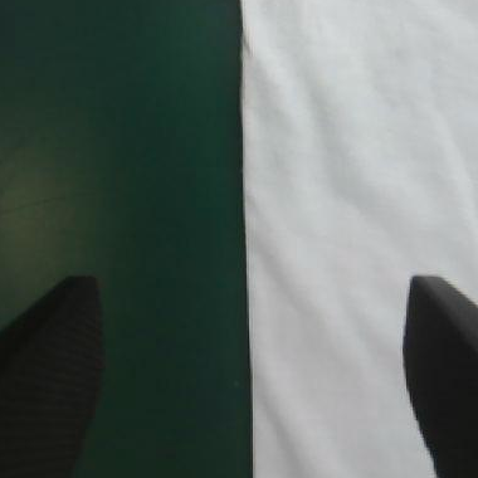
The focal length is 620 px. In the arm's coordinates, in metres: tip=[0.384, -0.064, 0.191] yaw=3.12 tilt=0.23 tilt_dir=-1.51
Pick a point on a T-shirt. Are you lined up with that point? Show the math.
T-shirt: at (458, 112)
Going straight down, the gripper lands at: (260, 204)
Error right in the picture ≈ 0.069 m
Error up in the picture ≈ 0.032 m
Picture right, in the arm's axes = (cos(yaw), sin(yaw)) = (cos(3.12), sin(3.12)) = (-1.000, 0.022)
Picture up, in the arm's axes = (-sin(yaw), cos(yaw)) = (-0.022, -1.000)
Move = error right * picture right + error up * picture up = 0.069 * (-1.000, 0.022) + 0.032 * (-0.022, -1.000) = (-0.070, -0.030) m
Target = tip + move = (0.384, -0.064) + (-0.070, -0.030) = (0.314, -0.094) m
Length of the move = sqrt((-0.070)^2 + (-0.030)^2) = 0.076 m
Lined up (within 0.02 m)? 0.076 >= 0.02, so no
